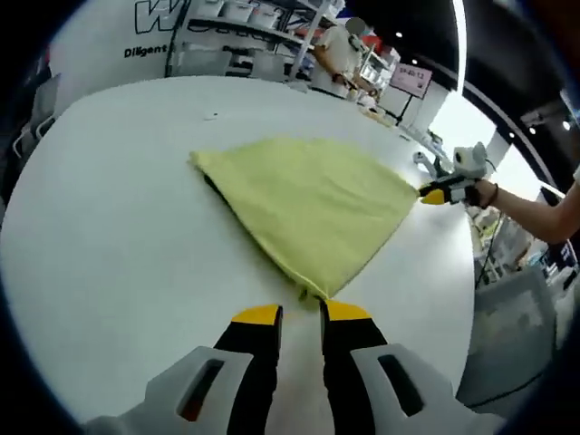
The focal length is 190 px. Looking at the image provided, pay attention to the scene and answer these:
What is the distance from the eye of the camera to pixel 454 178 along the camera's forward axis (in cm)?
29.8

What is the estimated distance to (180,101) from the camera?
341 mm

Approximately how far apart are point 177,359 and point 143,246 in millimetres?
90

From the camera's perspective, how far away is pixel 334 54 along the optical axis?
1066mm

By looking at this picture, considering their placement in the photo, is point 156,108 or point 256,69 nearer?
point 156,108

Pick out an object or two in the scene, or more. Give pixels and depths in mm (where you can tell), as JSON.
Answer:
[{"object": "person", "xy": [340, 50]}, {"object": "white table", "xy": [110, 235]}, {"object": "pale yellow garment", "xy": [313, 204], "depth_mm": 209}]

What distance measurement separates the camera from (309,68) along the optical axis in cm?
247.7

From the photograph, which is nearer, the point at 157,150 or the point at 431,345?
the point at 431,345

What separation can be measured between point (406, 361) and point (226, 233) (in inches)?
6.02

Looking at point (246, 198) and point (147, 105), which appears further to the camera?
point (147, 105)

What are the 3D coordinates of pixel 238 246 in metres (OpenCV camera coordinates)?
(-0.046, 0.024, 0.151)

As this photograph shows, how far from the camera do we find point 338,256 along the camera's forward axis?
0.560ft

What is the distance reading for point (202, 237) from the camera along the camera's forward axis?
0.144 m

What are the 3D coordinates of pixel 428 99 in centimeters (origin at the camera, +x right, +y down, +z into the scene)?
(367.6, -324.8, 356.0)

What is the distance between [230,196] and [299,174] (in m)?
0.100

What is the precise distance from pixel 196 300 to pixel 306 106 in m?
0.687

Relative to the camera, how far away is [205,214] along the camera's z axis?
16.1 cm

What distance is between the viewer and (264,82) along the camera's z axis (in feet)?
2.698
